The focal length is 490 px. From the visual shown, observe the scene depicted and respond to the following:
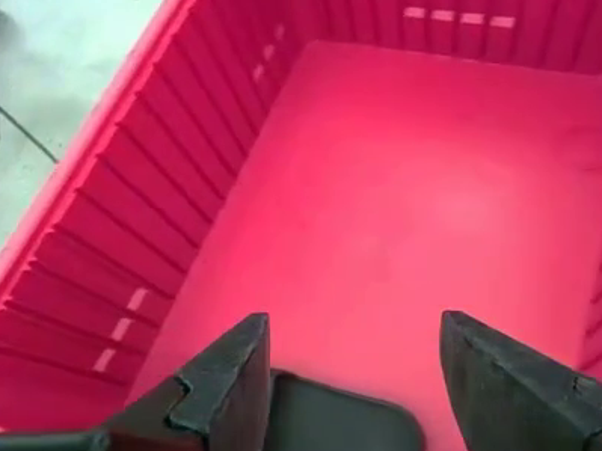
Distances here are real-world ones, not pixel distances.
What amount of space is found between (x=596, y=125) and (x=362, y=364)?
0.34 metres

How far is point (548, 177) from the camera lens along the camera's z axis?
485 mm

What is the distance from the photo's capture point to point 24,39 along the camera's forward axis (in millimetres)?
2514

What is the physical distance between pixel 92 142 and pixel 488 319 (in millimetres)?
371

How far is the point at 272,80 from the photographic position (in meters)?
0.60

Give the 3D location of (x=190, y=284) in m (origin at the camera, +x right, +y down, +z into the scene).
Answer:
(-0.121, 0.065, 0.537)

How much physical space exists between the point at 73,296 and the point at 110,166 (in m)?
0.11

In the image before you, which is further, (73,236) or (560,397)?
(73,236)

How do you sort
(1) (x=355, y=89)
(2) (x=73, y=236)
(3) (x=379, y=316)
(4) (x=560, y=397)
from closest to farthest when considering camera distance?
1. (4) (x=560, y=397)
2. (2) (x=73, y=236)
3. (3) (x=379, y=316)
4. (1) (x=355, y=89)

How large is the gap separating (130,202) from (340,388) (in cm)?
25.5

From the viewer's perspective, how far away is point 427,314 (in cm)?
45.6

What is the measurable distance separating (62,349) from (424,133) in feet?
1.38

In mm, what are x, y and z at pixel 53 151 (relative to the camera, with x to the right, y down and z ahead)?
(-1051, -312, 2095)

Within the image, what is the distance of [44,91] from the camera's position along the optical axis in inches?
90.29

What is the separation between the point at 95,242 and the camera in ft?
1.36

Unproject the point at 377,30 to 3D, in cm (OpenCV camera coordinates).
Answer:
(9.3, -23.4, 59.3)

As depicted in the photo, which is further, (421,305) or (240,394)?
(421,305)

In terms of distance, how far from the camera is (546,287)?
43.8cm

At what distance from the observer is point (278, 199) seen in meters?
0.56

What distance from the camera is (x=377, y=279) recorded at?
0.48 meters

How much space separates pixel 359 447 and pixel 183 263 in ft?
0.86

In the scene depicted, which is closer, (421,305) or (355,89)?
(421,305)

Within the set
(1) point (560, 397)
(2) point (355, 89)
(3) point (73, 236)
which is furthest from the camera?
(2) point (355, 89)
